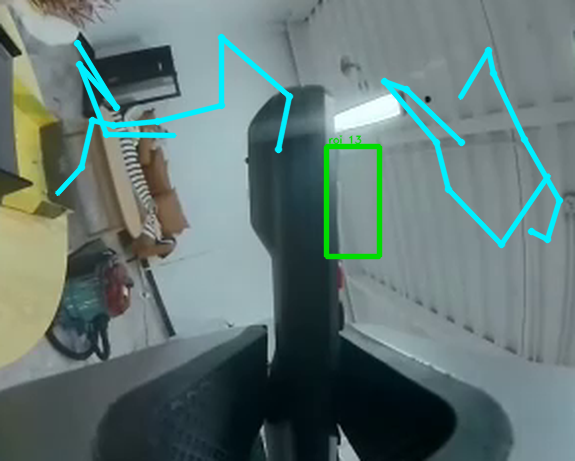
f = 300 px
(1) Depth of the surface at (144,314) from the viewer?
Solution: about 3.18 m
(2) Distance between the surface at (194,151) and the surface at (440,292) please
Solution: about 3.23 m
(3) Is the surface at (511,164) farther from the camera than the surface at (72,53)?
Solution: no
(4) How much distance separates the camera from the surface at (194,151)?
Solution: about 3.51 m
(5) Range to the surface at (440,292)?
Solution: about 2.85 m
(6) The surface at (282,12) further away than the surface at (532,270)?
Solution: yes
